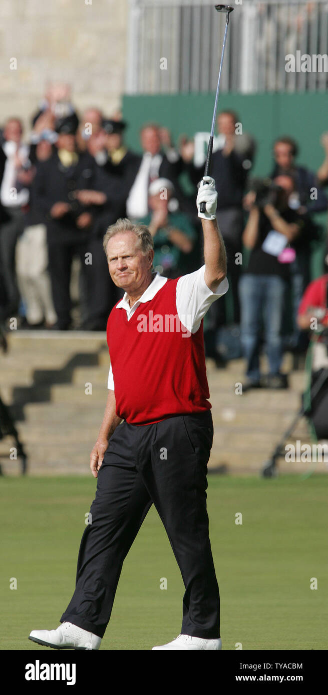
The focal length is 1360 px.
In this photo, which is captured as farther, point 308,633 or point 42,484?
point 42,484

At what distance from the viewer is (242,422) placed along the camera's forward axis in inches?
638

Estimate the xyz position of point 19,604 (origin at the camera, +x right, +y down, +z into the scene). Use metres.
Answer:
(-0.86, 1.53, 8.06)

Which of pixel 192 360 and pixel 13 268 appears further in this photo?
pixel 13 268

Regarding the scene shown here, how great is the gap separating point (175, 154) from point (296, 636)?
1152 cm

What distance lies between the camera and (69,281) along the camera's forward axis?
1756 cm

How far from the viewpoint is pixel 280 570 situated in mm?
9555

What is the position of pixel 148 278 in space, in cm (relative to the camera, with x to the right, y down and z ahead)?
(-7, -33, 642)

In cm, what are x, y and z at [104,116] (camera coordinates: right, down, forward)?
(-95, -368, 2162)

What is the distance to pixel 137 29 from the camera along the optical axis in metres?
21.7

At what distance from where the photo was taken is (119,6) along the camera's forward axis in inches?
909

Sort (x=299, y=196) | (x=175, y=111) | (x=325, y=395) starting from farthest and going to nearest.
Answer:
1. (x=175, y=111)
2. (x=299, y=196)
3. (x=325, y=395)

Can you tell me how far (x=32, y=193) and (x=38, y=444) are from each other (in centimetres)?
358

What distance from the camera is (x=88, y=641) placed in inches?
246

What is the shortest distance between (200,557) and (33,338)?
11789 millimetres

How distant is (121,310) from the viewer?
650cm

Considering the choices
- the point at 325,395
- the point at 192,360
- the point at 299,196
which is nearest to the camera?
the point at 192,360

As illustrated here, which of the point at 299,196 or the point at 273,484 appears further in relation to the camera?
the point at 299,196

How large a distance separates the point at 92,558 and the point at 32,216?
40.4 ft

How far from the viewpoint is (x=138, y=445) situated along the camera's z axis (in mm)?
6270

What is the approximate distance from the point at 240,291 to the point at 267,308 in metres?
0.58

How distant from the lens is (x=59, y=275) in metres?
17.5
